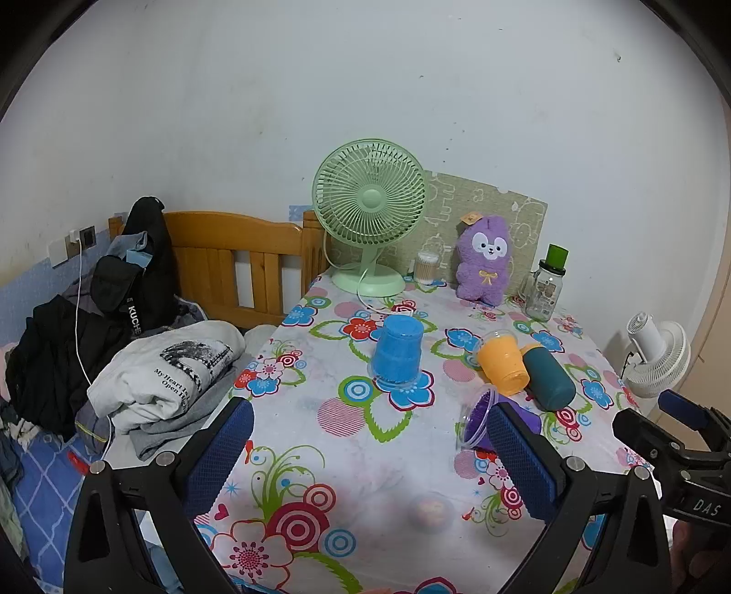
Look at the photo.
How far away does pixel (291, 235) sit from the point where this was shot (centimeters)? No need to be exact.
I'd estimate 71 centimeters.
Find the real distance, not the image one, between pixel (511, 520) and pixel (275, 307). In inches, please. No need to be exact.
approx 31 inches
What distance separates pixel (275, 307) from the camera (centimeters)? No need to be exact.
The camera is 83 centimeters from pixel (275, 307).
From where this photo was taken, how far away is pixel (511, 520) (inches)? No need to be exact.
That's 8 inches.
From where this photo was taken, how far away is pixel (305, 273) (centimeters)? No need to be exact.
75 centimeters or so.
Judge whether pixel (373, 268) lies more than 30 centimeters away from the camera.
yes
